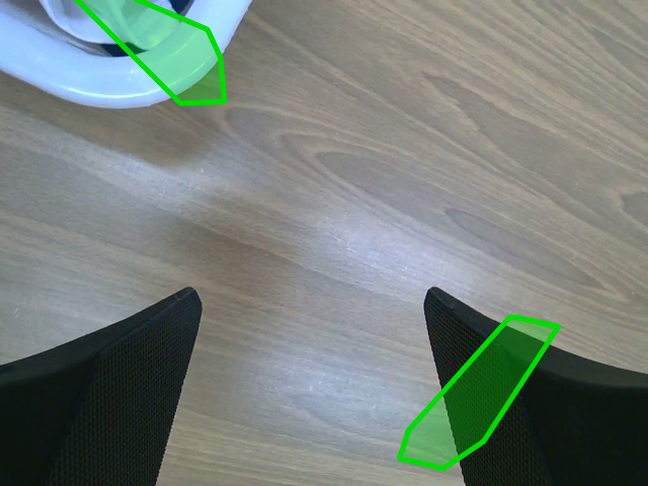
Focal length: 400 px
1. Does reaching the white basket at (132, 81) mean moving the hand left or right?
Left
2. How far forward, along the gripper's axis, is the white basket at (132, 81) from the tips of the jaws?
0.029 m
